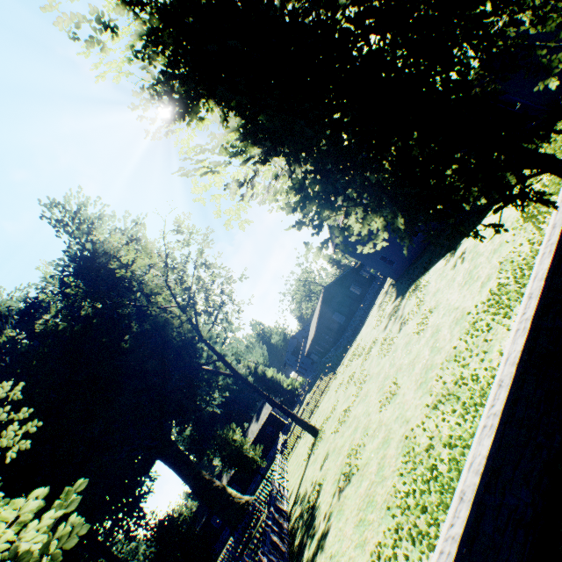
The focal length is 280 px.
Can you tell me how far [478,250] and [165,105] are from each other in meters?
11.2

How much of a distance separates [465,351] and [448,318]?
102 inches

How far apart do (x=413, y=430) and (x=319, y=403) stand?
81.2 ft

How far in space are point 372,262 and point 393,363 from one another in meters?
16.9

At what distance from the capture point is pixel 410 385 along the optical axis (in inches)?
364

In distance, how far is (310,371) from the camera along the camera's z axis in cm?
6222

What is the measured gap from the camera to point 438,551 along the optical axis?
3.23 meters

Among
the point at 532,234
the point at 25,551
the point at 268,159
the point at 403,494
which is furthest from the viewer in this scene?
the point at 532,234

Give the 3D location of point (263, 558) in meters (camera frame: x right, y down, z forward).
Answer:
(-0.59, 9.47, 9.60)

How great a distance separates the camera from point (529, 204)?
400 cm

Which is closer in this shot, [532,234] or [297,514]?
[532,234]

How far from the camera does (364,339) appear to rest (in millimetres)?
25172

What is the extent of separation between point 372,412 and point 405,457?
458cm

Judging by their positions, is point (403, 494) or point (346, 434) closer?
point (403, 494)

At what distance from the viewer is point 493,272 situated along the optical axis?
815 centimetres

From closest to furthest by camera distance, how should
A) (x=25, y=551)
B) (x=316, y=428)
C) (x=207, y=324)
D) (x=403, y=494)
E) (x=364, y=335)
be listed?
1. (x=25, y=551)
2. (x=403, y=494)
3. (x=316, y=428)
4. (x=207, y=324)
5. (x=364, y=335)

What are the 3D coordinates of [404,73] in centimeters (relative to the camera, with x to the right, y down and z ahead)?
(146, -246, 332)

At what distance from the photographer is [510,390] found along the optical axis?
3.75 meters

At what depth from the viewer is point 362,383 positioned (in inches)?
627

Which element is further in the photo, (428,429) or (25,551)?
(428,429)

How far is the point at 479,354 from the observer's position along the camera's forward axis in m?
6.44

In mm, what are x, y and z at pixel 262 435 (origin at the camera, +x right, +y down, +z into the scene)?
(-3238, 26578, 48188)

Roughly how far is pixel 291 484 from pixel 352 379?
26.4 feet
